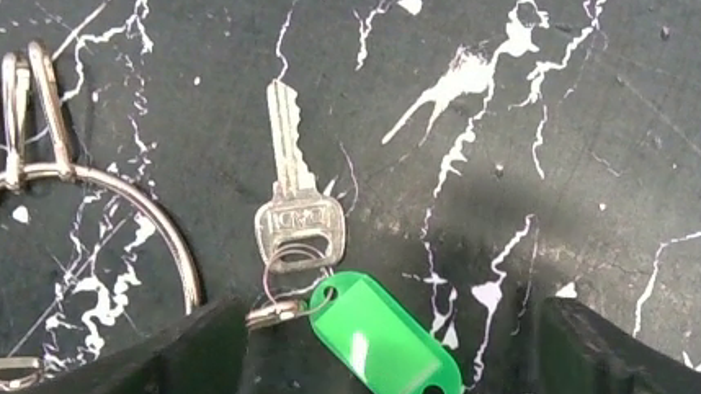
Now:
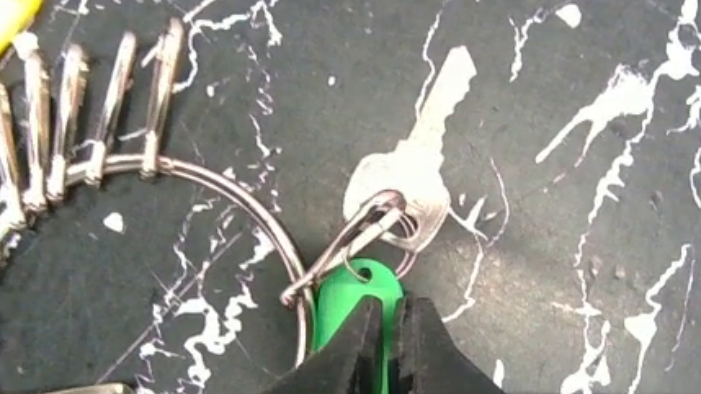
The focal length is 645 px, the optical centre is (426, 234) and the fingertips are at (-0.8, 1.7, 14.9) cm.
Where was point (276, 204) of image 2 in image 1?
[153, 193]
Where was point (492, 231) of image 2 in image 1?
[343, 209]
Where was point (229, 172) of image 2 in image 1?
[113, 167]
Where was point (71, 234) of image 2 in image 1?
out of view
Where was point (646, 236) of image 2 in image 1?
[490, 208]
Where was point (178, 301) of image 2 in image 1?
[75, 280]
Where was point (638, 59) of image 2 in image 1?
[478, 40]
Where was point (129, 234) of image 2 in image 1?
[33, 224]
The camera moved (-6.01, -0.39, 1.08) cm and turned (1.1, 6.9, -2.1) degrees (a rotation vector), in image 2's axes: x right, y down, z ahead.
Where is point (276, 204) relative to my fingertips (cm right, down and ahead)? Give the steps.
Match in image 1: (153, 193)
Lens distortion: small
Corrected for the turn = (153, 193) rotated by (-1.1, -6.9, 2.1) degrees = (58, 191)
Disparity in x = 58 − 276 = -218 px
Pixels from centre = 58 − 426 = -368 px
Depth = (focal length × move right − pixels from centre × move ahead) / disparity = (645 × (-6.01) − (-368) × 1.08) / (-218) = (-3876.45 − (-397.44)) / (-218) = -3479.01 / (-218) = 16.0 cm
Right of the camera = (x − centre x) × depth / focal length = (276 − 426) × 16.0 / 645 = -3.7 cm
Down from the camera = (y − centre y) × depth / focal length = (204 − 234) × 16.0 / 645 = -0.7 cm
Offset = (right, down, depth) − fingertips = (-3.7, -0.7, 16.0) − (-0.8, 1.7, 14.9) = (-2.9, -2.4, 1.1) cm
Would closing now pinch that exact spot? no
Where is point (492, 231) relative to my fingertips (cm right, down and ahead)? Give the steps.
Match in image 1: (343, 209)
Lens distortion: small
Corrected for the turn = (343, 209) rotated by (-1.1, -6.9, 2.1) degrees = (263, 216)
Disparity in x = 263 − 492 = -229 px
Pixels from centre = 263 − 426 = -163 px
Depth = (focal length × move right − pixels from centre × move ahead) / disparity = (645 × (-6.01) − (-163) × 1.08) / (-229) = (-3876.45 − (-176.04)) / (-229) = -3700.41 / (-229) = 16.2 cm
Right of the camera = (x − centre x) × depth / focal length = (492 − 426) × 16.2 / 645 = 1.7 cm
Down from the camera = (y − centre y) × depth / focal length = (231 − 234) × 16.2 / 645 = -0.1 cm
Offset = (right, down, depth) − fingertips = (1.7, -0.1, 16.2) − (-0.8, 1.7, 14.9) = (2.5, -1.8, 1.3) cm
Would closing now pinch that exact spot? no
